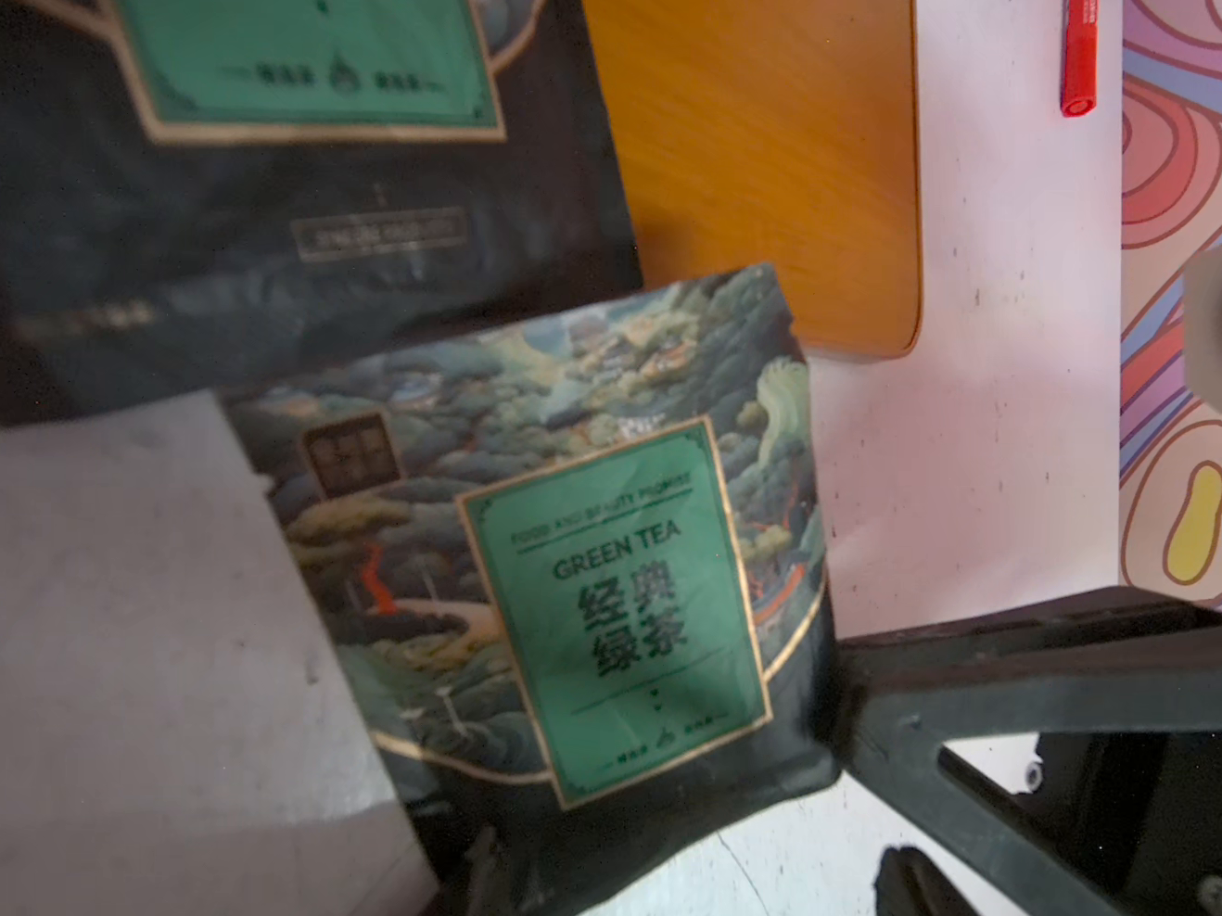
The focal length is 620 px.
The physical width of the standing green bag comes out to 75 millimeters.
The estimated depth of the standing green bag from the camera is 94 millimeters.
